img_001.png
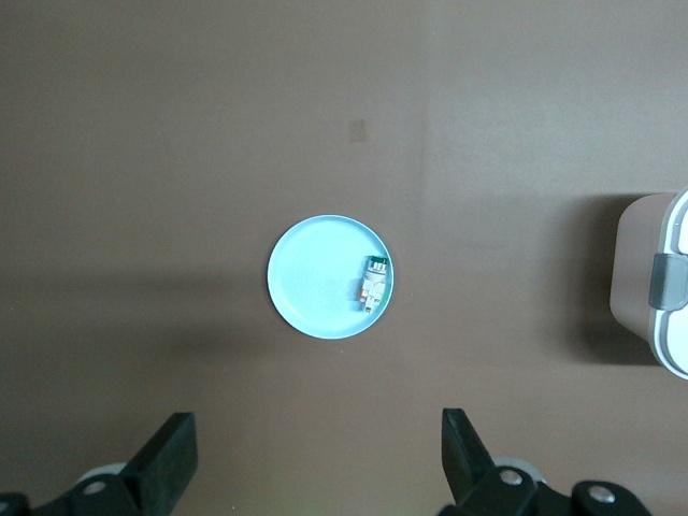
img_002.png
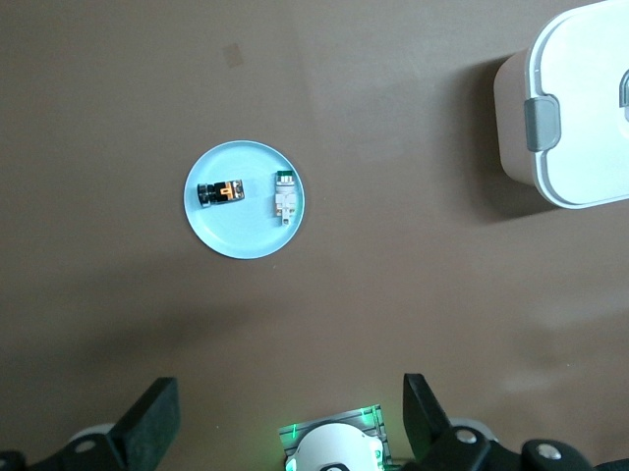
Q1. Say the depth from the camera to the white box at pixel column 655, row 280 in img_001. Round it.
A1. 0.47 metres

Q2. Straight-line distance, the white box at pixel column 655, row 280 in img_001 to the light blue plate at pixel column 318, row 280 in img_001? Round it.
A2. 0.42 metres

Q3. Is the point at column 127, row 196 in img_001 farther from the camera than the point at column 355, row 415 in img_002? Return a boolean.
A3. false

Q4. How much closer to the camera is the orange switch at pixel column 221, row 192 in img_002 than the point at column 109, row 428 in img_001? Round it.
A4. 0.11 metres

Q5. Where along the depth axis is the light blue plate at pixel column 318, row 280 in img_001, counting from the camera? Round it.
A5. 0.63 metres

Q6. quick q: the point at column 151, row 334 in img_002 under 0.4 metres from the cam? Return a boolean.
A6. false

